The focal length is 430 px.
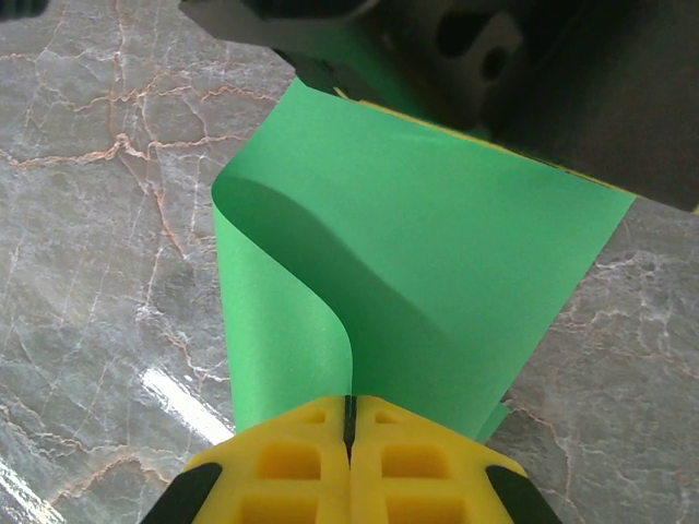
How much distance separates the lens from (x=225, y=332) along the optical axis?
0.386 ft

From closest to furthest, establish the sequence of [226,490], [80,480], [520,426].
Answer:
[226,490] < [520,426] < [80,480]

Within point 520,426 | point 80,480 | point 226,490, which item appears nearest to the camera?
point 226,490

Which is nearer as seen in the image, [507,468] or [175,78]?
[507,468]

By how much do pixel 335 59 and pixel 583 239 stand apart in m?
0.087

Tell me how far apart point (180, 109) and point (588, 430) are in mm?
143

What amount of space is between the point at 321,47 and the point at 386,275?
0.250ft

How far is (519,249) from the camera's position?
0.107 metres

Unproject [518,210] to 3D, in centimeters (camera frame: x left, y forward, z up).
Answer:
(-4.2, 10.8, 1.2)

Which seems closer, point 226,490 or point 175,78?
point 226,490

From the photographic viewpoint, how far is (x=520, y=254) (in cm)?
10.7

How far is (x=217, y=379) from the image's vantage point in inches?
4.71

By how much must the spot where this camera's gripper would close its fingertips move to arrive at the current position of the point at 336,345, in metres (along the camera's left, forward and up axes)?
(0.005, 0.015, 0.013)

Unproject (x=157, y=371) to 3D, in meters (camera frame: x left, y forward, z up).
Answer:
(0.057, 0.123, -0.033)

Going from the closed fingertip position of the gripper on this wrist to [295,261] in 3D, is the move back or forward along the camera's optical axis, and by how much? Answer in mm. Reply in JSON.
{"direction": "forward", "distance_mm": 24}

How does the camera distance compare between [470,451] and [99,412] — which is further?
[99,412]

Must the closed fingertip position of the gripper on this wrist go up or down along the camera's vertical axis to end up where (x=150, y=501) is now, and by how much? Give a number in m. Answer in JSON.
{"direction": "down", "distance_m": 0.034}

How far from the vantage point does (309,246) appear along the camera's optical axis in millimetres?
117

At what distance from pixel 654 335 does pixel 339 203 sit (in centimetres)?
8.4

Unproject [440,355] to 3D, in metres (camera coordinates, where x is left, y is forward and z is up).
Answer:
(-0.022, 0.108, -0.025)

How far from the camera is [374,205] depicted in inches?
4.53

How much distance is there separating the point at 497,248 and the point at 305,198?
5.3 centimetres

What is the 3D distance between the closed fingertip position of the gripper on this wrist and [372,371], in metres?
0.019

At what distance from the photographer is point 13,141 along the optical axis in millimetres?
141

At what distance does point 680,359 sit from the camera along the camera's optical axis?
0.099 m

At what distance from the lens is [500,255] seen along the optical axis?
10.8 cm

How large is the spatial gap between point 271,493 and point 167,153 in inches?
4.19
